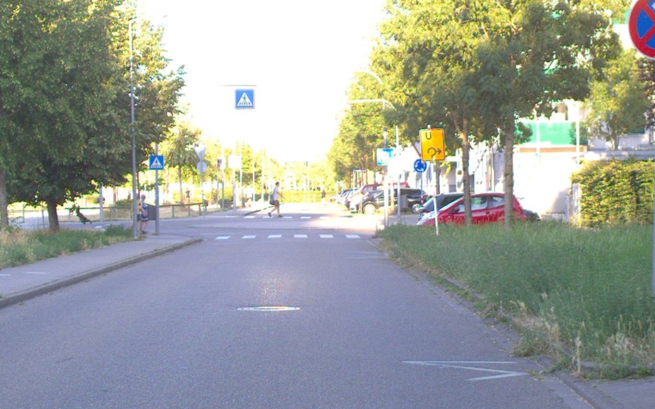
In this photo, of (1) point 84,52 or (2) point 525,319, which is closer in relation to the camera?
(2) point 525,319

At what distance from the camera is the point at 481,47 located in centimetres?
4373

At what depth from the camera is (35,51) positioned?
42898 millimetres

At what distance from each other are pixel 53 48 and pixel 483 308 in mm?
22307

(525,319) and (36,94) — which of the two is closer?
(525,319)

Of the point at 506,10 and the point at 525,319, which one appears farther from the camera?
the point at 506,10

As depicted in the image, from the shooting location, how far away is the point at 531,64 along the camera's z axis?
4314 cm

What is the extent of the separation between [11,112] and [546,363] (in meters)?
30.3

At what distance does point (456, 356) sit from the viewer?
16.7 meters

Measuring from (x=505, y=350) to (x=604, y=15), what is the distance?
983 inches

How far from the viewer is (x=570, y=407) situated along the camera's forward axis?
13019mm

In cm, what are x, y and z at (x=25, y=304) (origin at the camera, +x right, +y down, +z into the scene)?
(-400, 132, 2496)

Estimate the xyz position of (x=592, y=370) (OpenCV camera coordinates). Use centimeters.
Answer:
(204, 127, 1454)

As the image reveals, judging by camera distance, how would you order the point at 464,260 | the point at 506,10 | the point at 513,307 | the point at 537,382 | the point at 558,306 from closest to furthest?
the point at 537,382 < the point at 558,306 < the point at 513,307 < the point at 464,260 < the point at 506,10

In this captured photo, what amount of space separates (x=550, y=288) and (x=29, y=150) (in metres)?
26.4

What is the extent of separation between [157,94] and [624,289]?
46.2 m

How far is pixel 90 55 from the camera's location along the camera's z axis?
43.7m

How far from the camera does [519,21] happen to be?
4127cm

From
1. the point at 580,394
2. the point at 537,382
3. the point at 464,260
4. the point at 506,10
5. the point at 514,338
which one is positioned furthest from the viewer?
the point at 506,10

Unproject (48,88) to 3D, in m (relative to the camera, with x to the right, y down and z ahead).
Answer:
(-6.29, -2.59, 42.38)

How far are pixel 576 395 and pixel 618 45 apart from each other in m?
30.8

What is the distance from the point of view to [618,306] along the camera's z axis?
1548cm

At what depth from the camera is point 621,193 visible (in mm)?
61108
